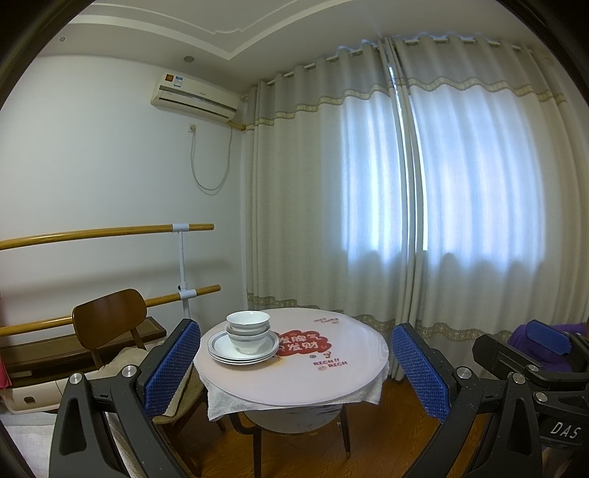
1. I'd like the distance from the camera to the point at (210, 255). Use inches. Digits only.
76.3
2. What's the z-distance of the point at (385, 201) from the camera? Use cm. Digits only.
129.2
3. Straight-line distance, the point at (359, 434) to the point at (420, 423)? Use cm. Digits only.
35.2
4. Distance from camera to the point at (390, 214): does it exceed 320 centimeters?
nope
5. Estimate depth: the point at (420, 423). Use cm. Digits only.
83.0
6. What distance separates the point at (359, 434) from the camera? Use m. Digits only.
0.858
